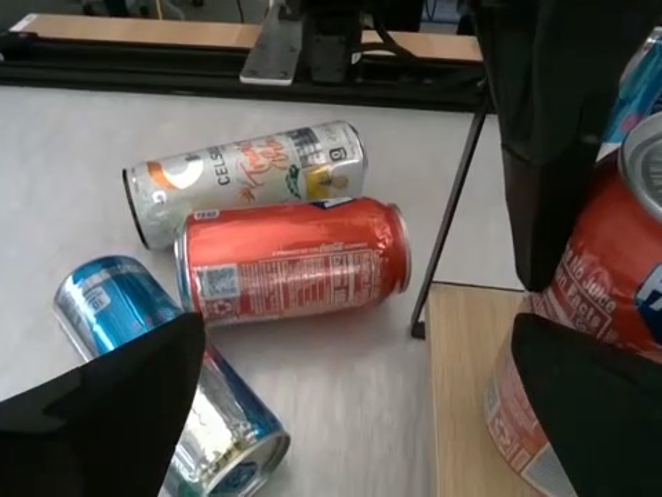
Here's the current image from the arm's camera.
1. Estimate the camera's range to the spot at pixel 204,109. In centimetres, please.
41.8
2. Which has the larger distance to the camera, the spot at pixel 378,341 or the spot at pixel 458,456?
spot at pixel 378,341
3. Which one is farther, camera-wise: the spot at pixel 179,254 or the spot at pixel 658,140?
spot at pixel 179,254
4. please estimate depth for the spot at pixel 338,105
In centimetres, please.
42.9
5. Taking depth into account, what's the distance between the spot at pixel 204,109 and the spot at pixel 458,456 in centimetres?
36.5
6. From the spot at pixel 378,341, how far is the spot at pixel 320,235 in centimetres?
7.6
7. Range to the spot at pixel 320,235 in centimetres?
23.3
